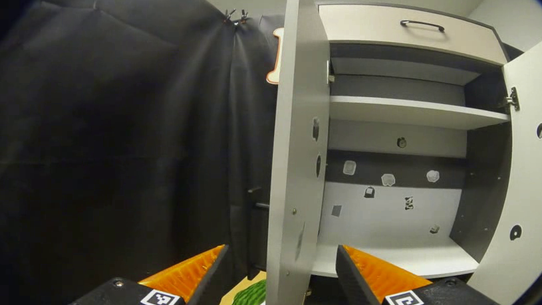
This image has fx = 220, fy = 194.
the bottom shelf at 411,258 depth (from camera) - 16 in.
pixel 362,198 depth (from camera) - 22 in.
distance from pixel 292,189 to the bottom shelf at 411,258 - 19 in.
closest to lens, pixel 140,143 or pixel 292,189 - Pixel 292,189.
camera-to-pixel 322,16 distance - 16 in.
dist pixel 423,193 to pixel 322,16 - 24 in.
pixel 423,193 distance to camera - 19 in.
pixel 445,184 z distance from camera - 18 in.
